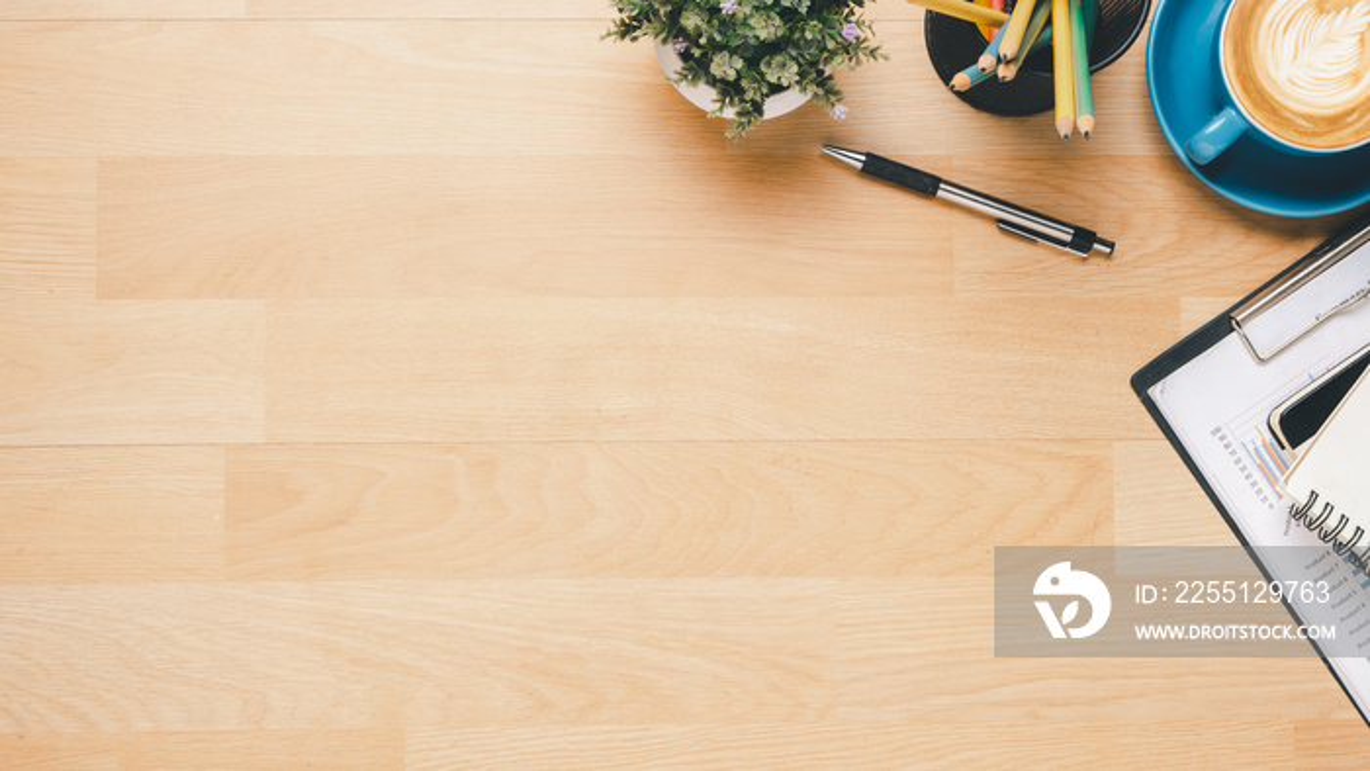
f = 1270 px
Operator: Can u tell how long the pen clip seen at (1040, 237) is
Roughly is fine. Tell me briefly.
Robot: Estimated 0.05 m.
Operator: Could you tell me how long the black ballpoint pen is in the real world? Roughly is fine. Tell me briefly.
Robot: 0.14 m.
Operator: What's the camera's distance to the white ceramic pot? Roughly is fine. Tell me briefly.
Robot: About 0.56 m from the camera.
